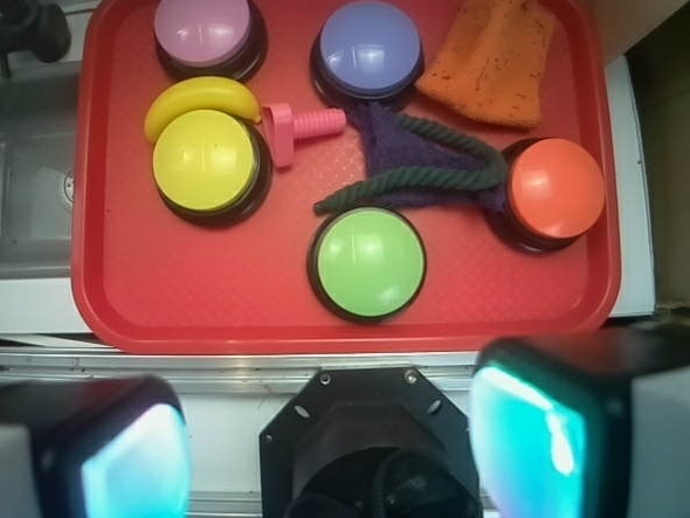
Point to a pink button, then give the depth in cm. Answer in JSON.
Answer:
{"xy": [206, 23], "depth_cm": 27.5}

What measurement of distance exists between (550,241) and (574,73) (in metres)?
0.15

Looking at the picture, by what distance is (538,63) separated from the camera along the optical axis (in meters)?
0.29

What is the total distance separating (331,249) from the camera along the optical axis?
0.871 ft

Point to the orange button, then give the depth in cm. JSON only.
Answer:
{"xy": [557, 190], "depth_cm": 26.7}

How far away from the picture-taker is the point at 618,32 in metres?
0.27

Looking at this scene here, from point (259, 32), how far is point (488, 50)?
0.17 metres

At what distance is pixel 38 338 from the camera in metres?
0.30

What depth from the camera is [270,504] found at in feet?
0.88

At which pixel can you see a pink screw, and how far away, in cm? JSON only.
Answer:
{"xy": [298, 128], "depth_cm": 27.8}

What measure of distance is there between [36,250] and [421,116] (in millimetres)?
336

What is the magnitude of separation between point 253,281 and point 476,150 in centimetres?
19.4

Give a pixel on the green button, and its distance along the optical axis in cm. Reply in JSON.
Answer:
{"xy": [367, 263], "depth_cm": 26.5}

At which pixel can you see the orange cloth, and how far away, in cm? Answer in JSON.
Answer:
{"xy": [492, 52], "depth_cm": 26.7}

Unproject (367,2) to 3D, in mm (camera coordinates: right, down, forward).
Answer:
(17, -187, 274)

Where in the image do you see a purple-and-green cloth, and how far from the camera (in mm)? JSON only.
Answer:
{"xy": [399, 153], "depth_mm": 283}

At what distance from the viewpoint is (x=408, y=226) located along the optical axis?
0.884ft

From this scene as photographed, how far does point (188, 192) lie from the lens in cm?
27.0

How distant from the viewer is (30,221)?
0.31m

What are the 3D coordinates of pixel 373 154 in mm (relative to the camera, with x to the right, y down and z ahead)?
(21, -77, 286)
